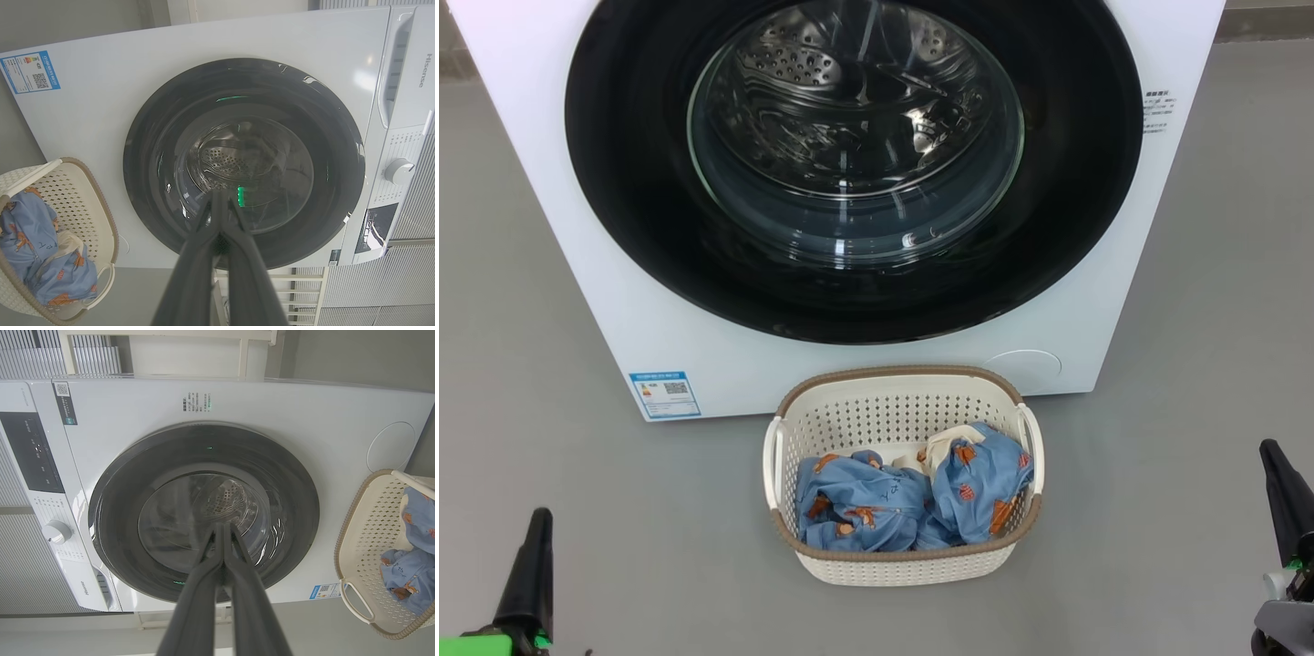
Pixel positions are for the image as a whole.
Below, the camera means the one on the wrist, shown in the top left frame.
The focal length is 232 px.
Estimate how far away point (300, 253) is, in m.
0.543
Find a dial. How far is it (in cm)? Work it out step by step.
Location: (398, 171)
Edges: (393, 183), (403, 158)
Apparent size = sqrt((403 - 393)^2 + (183 - 158)^2) = 27 px
Real size: about 5.6 cm
Depth = focal length * real size / apparent size = 232 * 5.6 / 27 = 48.1 cm
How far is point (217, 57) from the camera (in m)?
0.390
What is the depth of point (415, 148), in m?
0.463
